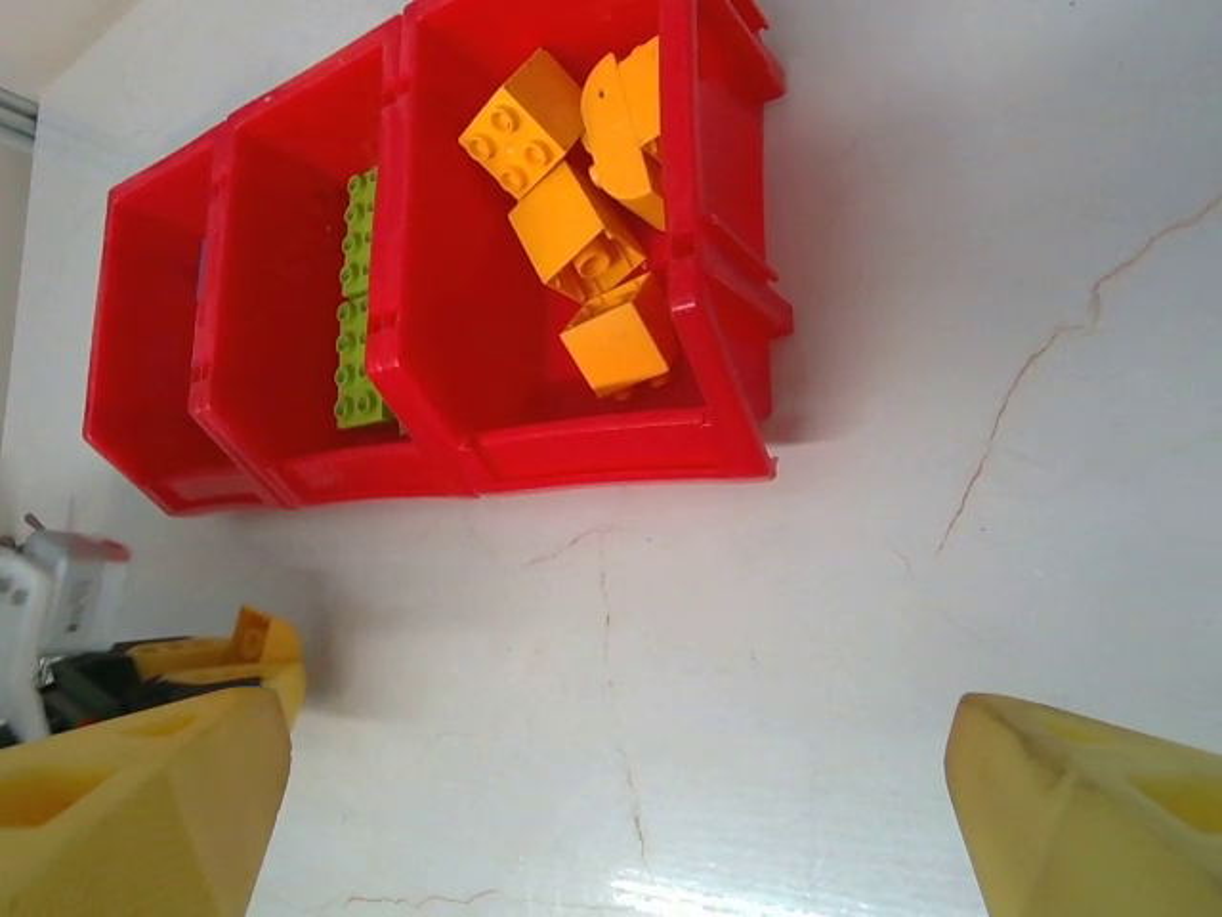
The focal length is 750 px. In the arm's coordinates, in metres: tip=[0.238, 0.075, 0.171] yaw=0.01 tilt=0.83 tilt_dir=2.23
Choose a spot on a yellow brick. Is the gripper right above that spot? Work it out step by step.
Yellow brick: at (527, 128)
Where the gripper would land: (909, 644)
Error right in the picture ≈ -0.107 m
Error up in the picture ≈ 0.178 m
Picture right, in the arm's axes = (cos(yaw), sin(yaw)) = (cos(0.01), sin(0.01)) = (1.000, 0.010)
Picture up, in the arm's axes = (-sin(yaw), cos(yaw)) = (-0.010, 1.000)
Move = error right × picture right + error up × picture up = -0.107 × (1.000, 0.010) + 0.178 × (-0.010, 1.000) = (-0.109, 0.177) m
Goal = tip + move = (0.238, 0.075) + (-0.109, 0.177) = (0.129, 0.252) m
Distance to move = √((-0.109)² + 0.177²) = 0.208 m
Lined up (within 0.02 m)? 0.208 ≥ 0.02, so no
